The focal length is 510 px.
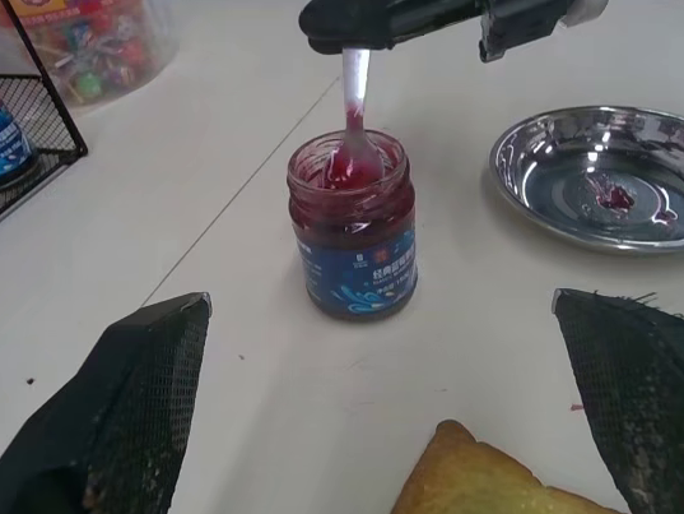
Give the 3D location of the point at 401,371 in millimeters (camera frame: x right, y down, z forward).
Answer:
(29, 55, 240)

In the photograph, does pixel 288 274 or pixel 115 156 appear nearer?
pixel 288 274

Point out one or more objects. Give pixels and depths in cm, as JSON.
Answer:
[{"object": "spoon", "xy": [356, 114], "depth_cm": 21.8}, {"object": "jam", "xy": [345, 167], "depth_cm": 22.4}]

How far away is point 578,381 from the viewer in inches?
3.76

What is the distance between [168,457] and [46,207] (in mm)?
387

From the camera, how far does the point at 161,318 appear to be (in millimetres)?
79

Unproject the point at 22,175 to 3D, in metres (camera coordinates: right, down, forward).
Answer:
(-0.278, -0.071, 0.433)

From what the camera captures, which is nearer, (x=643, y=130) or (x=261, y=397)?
(x=261, y=397)

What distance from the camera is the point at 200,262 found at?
12.68 inches

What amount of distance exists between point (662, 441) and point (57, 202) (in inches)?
17.03

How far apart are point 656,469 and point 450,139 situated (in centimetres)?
34.5

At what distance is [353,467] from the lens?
20.9 centimetres

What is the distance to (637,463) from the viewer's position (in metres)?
0.075

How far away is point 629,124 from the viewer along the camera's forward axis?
1.070 ft

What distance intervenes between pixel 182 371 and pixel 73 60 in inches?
21.89

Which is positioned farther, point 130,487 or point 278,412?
point 278,412

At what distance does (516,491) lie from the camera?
6.58 inches

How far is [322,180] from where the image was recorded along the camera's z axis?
22.8cm
